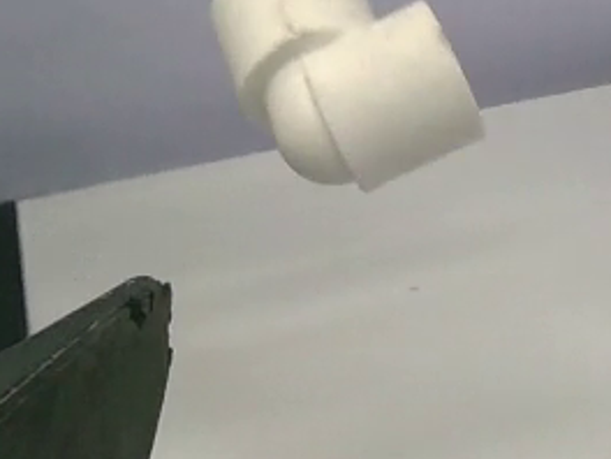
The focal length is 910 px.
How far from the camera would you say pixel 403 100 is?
0.617 feet

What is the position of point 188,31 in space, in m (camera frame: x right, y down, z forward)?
(-0.097, -0.168, 0.776)

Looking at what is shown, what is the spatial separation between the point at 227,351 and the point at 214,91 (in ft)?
0.964

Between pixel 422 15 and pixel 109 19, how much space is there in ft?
1.979

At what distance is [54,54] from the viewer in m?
0.758

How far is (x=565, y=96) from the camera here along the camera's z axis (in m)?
0.836

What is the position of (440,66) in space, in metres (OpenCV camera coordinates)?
(0.029, -0.034, 0.188)

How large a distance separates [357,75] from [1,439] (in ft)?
0.378

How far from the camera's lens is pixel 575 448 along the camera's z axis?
0.520 metres

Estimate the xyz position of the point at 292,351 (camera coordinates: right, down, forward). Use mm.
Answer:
(-7, 79, 599)

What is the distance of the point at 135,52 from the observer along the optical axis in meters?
0.775

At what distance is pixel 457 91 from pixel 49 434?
116 millimetres

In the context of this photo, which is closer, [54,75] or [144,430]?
[144,430]

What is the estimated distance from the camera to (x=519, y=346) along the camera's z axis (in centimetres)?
58.7

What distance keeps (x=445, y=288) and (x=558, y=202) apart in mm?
140

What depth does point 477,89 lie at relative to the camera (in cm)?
89.1

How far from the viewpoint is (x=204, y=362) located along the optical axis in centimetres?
59.6

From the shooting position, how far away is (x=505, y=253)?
662 mm

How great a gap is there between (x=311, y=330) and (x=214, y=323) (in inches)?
2.61
